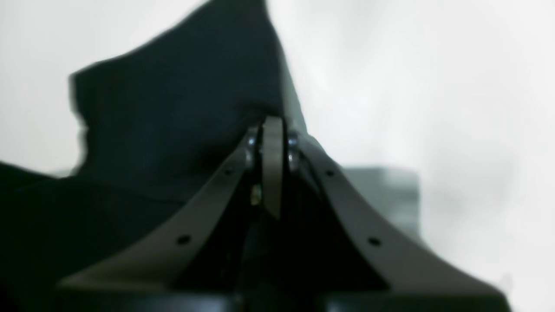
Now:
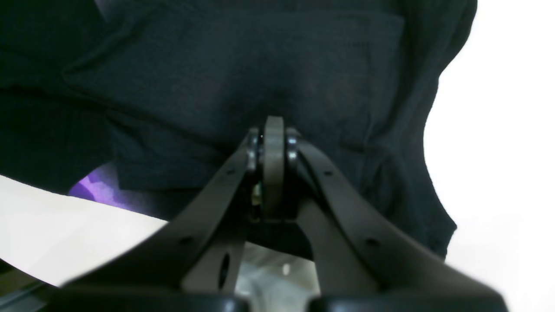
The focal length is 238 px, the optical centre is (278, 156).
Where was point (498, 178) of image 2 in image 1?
out of view
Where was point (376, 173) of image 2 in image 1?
out of view
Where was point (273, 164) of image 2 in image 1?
moved
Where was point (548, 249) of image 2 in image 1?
out of view
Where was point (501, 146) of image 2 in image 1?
out of view
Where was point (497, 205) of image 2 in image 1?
out of view
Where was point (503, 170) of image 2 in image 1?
out of view
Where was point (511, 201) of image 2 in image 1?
out of view
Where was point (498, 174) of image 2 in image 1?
out of view
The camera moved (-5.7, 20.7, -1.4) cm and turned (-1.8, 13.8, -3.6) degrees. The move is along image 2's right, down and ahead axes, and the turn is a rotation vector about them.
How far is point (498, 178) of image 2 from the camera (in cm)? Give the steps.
Same point in image 1: out of view, so can't triangulate
Estimated depth ≈ 19.5 cm
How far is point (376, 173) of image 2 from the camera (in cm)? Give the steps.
Same point in image 1: out of view, so can't triangulate
Estimated depth ≈ 16.8 cm
